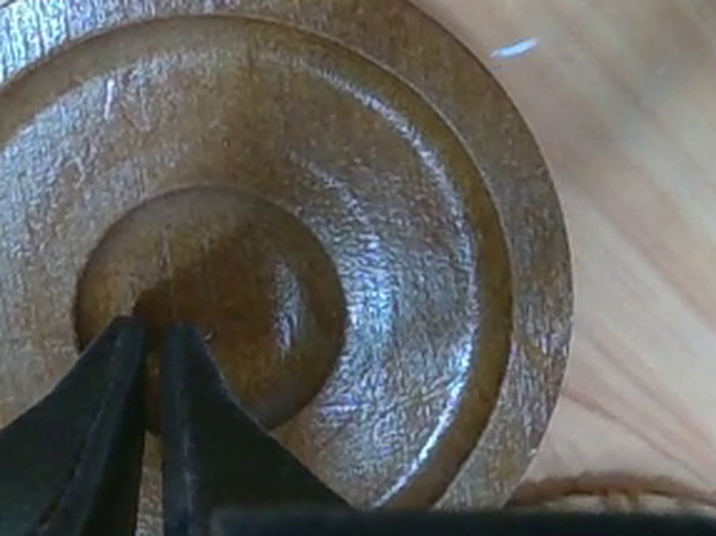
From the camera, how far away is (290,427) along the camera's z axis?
15.5 centimetres

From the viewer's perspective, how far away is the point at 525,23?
154 mm

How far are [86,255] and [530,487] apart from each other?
0.275 feet

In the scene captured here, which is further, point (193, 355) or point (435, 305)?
point (435, 305)

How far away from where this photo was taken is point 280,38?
0.470 feet

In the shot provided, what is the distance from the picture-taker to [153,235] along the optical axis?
0.482 feet

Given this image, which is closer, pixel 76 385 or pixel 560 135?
pixel 76 385

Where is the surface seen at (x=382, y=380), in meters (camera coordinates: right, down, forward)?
(0.003, 0.017, 0.155)

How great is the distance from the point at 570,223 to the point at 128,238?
7.0 cm

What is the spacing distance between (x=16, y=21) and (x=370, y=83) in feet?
0.176

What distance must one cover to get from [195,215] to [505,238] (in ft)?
0.156

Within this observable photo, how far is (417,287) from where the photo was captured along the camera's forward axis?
0.504 ft

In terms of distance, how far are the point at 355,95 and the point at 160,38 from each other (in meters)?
0.030

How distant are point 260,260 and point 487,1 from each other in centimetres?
5.3

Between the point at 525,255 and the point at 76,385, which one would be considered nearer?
the point at 76,385

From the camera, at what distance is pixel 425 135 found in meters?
0.149

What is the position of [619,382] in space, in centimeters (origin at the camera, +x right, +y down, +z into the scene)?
(4.2, 1.9, 17.0)

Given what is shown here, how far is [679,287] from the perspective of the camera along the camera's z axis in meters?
0.168

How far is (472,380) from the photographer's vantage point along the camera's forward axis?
157 millimetres

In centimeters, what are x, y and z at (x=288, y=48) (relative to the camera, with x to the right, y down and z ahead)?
(-1.1, -3.3, 14.4)

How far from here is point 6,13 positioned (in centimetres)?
13.6
